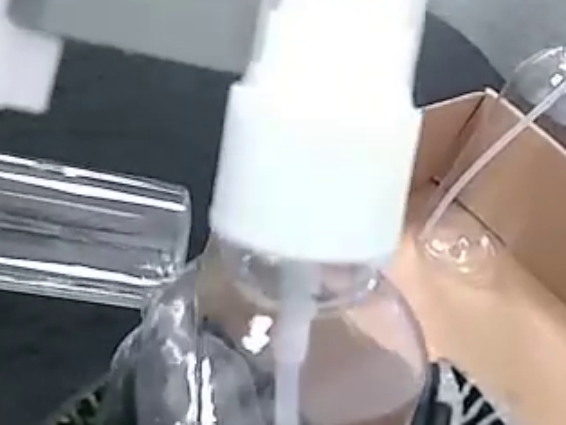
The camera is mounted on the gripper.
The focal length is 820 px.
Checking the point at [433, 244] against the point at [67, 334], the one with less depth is the point at [67, 334].
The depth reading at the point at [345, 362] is 4 inches.
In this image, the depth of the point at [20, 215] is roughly 10 inches.
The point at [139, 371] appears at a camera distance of 5 inches.
